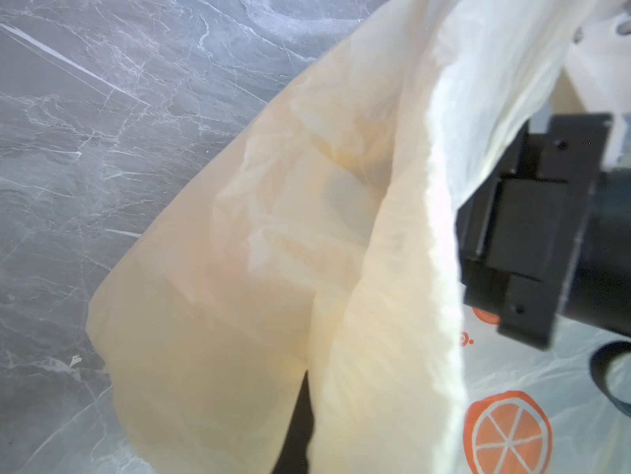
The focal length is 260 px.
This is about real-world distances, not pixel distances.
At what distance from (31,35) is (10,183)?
5.14 inches

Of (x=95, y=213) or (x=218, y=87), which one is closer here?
(x=95, y=213)

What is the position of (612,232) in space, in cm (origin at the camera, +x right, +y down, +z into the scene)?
(9.0, -0.1, 7.9)

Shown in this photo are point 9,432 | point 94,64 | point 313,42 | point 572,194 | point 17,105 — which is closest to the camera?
point 572,194

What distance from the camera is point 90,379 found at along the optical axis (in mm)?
197

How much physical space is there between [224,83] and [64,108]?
13.7 cm

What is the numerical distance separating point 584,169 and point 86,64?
1.159 feet

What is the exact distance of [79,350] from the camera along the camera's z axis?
0.199 metres

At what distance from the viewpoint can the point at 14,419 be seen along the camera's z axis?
0.599 feet

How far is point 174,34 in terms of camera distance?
0.890 feet

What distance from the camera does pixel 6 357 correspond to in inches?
7.39

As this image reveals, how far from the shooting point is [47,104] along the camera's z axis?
0.744ft

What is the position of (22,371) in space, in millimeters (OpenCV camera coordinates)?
(-203, 87, 189)

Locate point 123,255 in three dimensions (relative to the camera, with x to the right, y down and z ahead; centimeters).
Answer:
(-15.5, 1.4, 21.8)

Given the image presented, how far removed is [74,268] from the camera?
8.21 inches

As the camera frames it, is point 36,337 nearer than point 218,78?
Yes

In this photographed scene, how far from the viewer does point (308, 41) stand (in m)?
0.317

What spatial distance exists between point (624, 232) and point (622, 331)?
0.032 meters

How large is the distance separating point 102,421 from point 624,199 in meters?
0.303

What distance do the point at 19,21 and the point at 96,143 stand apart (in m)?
0.125

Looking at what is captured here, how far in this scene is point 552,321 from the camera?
73 mm

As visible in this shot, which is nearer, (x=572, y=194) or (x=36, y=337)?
(x=572, y=194)

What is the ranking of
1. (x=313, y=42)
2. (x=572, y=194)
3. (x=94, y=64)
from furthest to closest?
(x=313, y=42)
(x=94, y=64)
(x=572, y=194)
